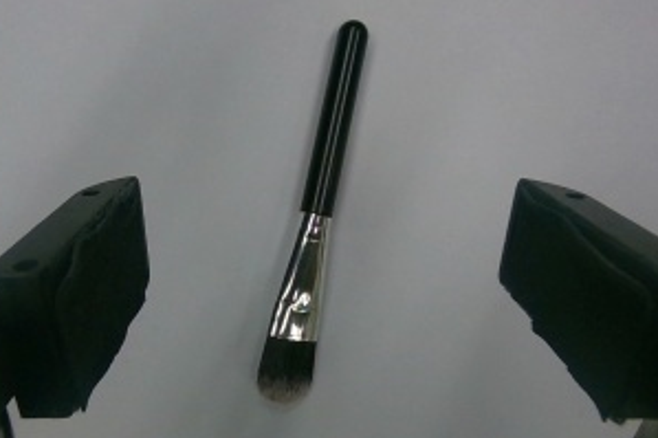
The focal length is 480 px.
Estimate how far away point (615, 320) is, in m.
0.074
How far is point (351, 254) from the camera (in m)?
0.181
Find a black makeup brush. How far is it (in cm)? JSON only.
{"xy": [317, 214], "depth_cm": 17.4}
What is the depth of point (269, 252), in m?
0.180
